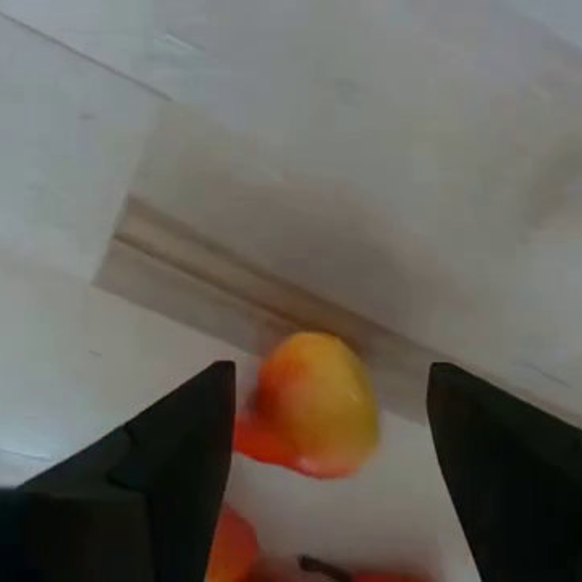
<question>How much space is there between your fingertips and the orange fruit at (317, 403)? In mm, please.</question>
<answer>6 millimeters</answer>
